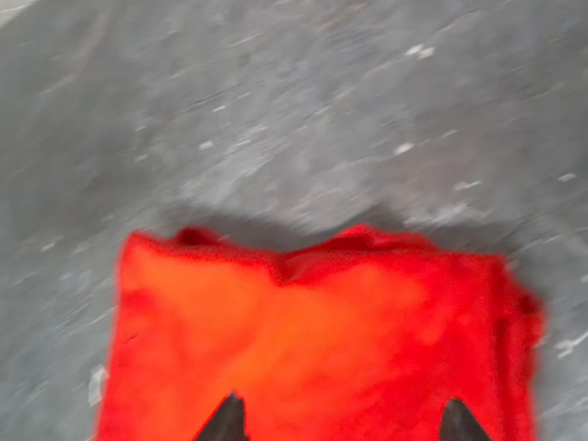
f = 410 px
Q: distance point (580, 128) and point (98, 67)
(a) 821 mm
(b) 406 mm
A: (b) 406 mm
Q: Please report the distance between the lens and point (488, 271).
(a) 397 mm
(b) 603 mm
(c) 172 mm
(d) 261 mm
A: (c) 172 mm
Q: Given point (98, 67) and point (580, 128), return the one closer to the camera.
(a) point (98, 67)
(b) point (580, 128)
A: (b) point (580, 128)
Q: Estimate how far point (129, 296) lies from point (488, 271) in the physical scene.
(a) 123 mm
(b) 224 mm
A: (b) 224 mm
Q: Point (146, 206) — depth?
(a) 341 mm
(b) 526 mm
A: (a) 341 mm
Q: Tell me the distance from the camera to point (129, 296).
(a) 111 mm
(b) 287 mm
(c) 69 mm
(d) 178 mm
A: (b) 287 mm
Q: Guess how far point (194, 291) is from the lens.
(a) 94 mm
(b) 155 mm
(c) 56 mm
(d) 258 mm
A: (d) 258 mm
Q: Report the depth value at point (11, 24).
(a) 972 mm
(b) 526 mm
A: (b) 526 mm
